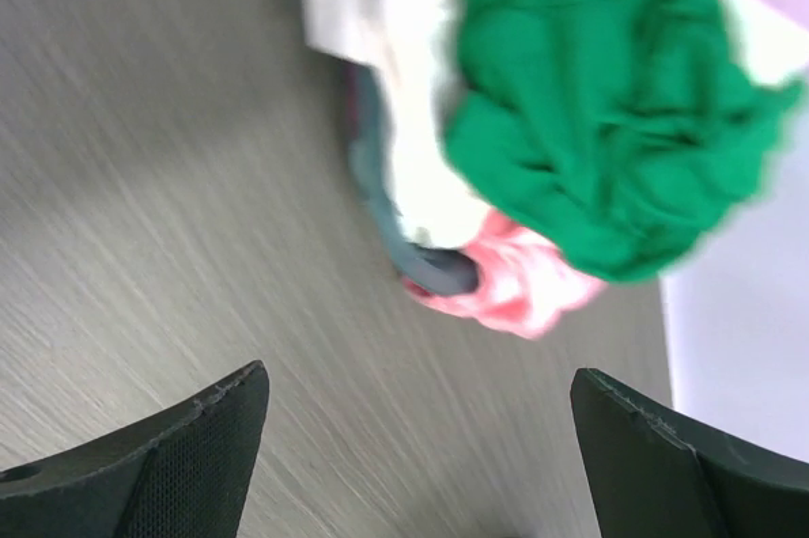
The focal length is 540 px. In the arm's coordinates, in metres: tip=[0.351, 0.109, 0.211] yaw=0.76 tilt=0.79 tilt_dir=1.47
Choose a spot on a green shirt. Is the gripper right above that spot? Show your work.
Green shirt: pixel (612, 125)
Spot straight below the gripper: (199, 221)
Error right in the image ≈ 0.231 m
Error up in the image ≈ 0.050 m
Image right, in the arm's axes = (cos(yaw), sin(yaw)) = (cos(0.76), sin(0.76)) = (0.725, 0.689)
Image up, in the arm's axes = (-sin(yaw), cos(yaw)) = (-0.689, 0.725)
Move = error right × image right + error up × image up = 0.231 × (0.725, 0.689) + 0.050 × (-0.689, 0.725) = (0.133, 0.195) m
Target = tip + move = (0.351, 0.109) + (0.133, 0.195) = (0.484, 0.304) m
Distance to move = √(0.133² + 0.195²) = 0.236 m
Lined up (within 0.02 m)? 0.236 ≥ 0.02, so no
